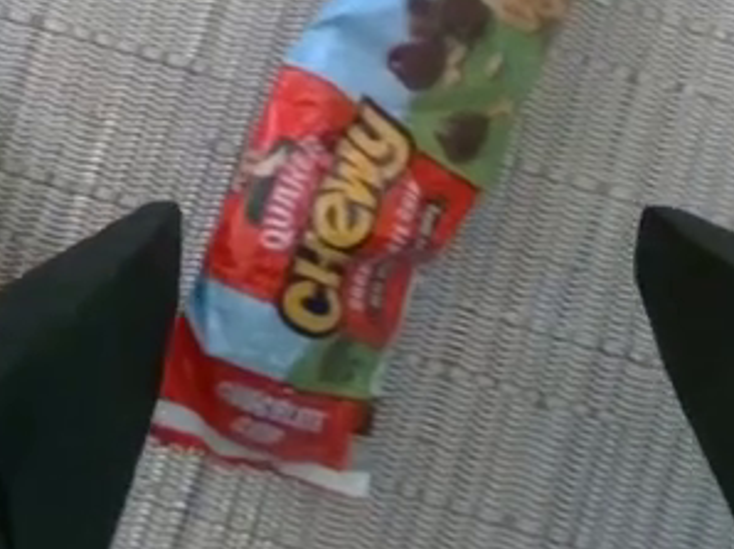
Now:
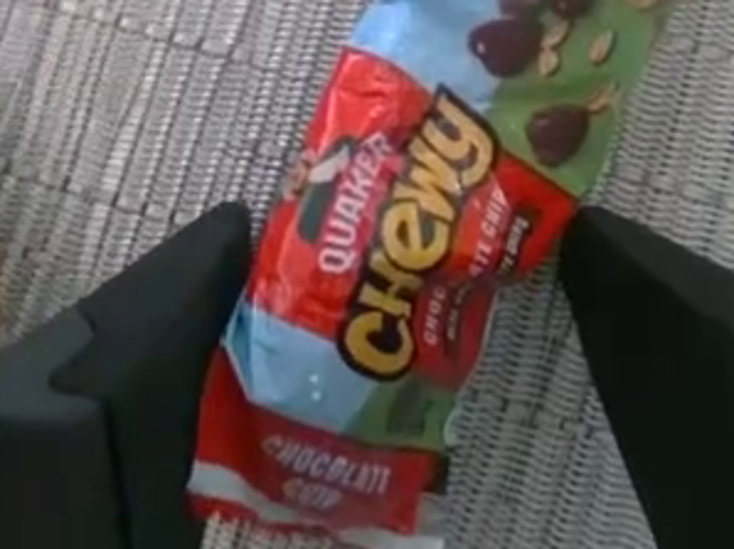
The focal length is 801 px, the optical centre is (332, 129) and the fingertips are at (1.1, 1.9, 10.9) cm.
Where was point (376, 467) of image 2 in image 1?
[311, 410]
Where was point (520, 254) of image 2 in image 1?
[433, 235]
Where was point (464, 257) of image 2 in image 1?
[383, 237]
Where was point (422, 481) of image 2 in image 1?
[352, 424]
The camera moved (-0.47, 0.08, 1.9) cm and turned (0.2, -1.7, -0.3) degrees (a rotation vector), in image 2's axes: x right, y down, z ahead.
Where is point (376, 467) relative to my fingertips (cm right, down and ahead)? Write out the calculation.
Same point in image 1: (311, 410)
Lens distortion: small
Corrected for the turn = (311, 410) rotated by (-0.2, 1.7, 0.3) degrees = (333, 413)
Parallax in y = 413 - 467 = -54 px
Pixels from centre = 413 - 129 = 284 px
Depth = (focal length * move down - pixels from centre * move ahead) / parallax = (801 * 0.08 - 284 * 1.9) / (-54) = (64.08 - 539.6) / (-54) = -475.52 / (-54) = 8.8 cm
Right of the camera = (x - centre x) * depth / focal length = (376 - 332) * 8.8 / 801 = 0.5 cm
Down from the camera = (y - centre y) * depth / focal length = (467 - 129) * 8.8 / 801 = 3.7 cm
From the fingertips = (right, down, depth) - fingertips = (0.5, 3.7, 8.8) - (1.1, 1.9, 10.9) = (-0.6, 1.8, -2.1) cm
Between the fingers? maybe
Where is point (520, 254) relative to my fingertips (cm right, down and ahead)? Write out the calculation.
Same point in image 1: (433, 235)
Lens distortion: small
Corrected for the turn = (433, 235) rotated by (-0.2, 1.7, 0.3) degrees = (457, 239)
Parallax in x = 457 - 520 = -63 px
Pixels from centre = 457 - 332 = 125 px
Depth = (focal length * move right - pixels from centre * move ahead) / parallax = (801 * (-0.47) - 125 * 1.9) / (-63) = (-376.47 - 237.5) / (-63) = -613.97 / (-63) = 9.7 cm
Right of the camera = (x - centre x) * depth / focal length = (520 - 332) * 9.7 / 801 = 2.3 cm
Down from the camera = (y - centre y) * depth / focal length = (254 - 129) * 9.7 / 801 = 1.5 cm
From the fingertips = (right, down, depth) - fingertips = (2.3, 1.5, 9.7) - (1.1, 1.9, 10.9) = (1.2, -0.4, -1.2) cm
Between the fingers? yes
